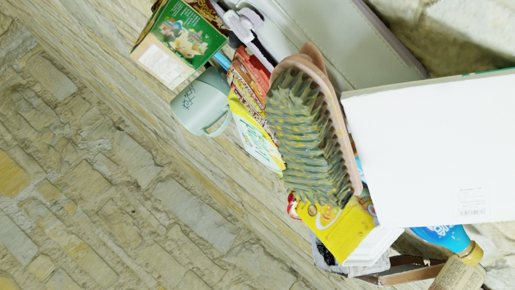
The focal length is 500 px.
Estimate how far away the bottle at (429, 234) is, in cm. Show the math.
Opposite edges: (360, 176), (482, 256)
Real span across the line of sight ≈ 18.9 cm
Span in the image = √((482 − 360)² + (256 − 176)²) = 146 px
Depth = focal length × real span ÷ span in the image = 500 × 18.9 ÷ 146 = 64.7 cm
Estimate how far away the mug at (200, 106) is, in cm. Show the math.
Opposite edges: (211, 66), (211, 137)
Real span across the line of sight ≈ 12.6 cm
Span in the image = 137 − 66 = 71 px
Depth = focal length × real span ÷ span in the image = 500 × 12.6 ÷ 71 = 88.7 cm
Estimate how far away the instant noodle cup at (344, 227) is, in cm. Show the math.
Opposite edges: (297, 199), (359, 266)
Real span across the line of sight ≈ 12.4 cm
Span in the image = √((359 − 297)² + (266 − 199)²) = 91 px
Depth = focal length × real span ÷ span in the image = 500 × 12.4 ÷ 91 = 68.1 cm
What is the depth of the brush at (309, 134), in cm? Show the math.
Opposite edges: (301, 47), (345, 206)
Real span across the line of sight ≈ 14.4 cm
Span in the image = √((345 − 301)² + (206 − 47)²) = 165 px
Depth = focal length × real span ÷ span in the image = 500 × 14.4 ÷ 165 = 43.6 cm
